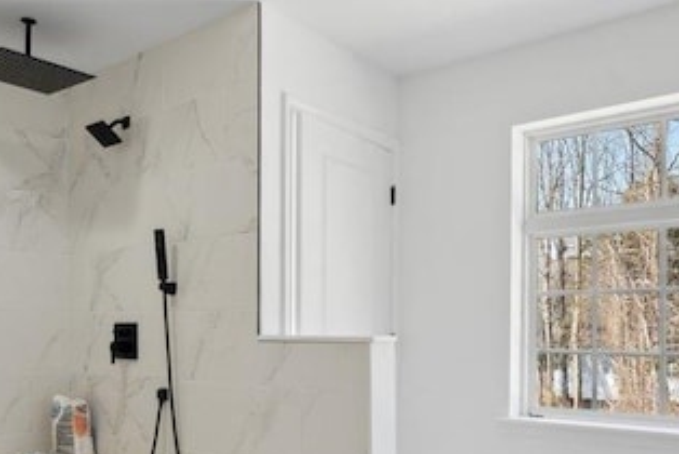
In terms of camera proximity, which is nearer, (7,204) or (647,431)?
(647,431)

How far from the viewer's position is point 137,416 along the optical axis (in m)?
3.06

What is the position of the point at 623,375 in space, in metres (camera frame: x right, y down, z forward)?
(1.27, 0.67, 2.93)

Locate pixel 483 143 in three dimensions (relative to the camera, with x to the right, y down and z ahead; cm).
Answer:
(71, -40, 336)

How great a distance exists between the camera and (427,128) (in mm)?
3568

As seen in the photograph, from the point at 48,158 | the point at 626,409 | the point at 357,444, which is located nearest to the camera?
the point at 357,444

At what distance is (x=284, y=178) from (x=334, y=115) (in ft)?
1.62

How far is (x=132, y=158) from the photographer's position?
3272 mm

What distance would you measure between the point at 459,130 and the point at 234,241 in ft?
4.38

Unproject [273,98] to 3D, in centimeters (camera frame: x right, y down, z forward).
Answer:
(-28, -52, 287)

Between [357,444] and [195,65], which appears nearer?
[357,444]

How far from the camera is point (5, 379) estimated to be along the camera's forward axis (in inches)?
126

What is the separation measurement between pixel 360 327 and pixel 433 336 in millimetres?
426

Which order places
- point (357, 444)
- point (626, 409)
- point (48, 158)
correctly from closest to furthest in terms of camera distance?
point (357, 444) → point (626, 409) → point (48, 158)

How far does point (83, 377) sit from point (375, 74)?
215cm

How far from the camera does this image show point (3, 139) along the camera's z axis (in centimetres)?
335

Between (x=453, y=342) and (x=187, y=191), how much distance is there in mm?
1482

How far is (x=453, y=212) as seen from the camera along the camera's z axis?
3411 mm

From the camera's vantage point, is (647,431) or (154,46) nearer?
(647,431)

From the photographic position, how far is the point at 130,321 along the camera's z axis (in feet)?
10.4

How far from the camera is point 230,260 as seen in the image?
2820 millimetres

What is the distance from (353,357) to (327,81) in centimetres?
139

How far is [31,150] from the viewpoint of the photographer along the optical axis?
3457 mm
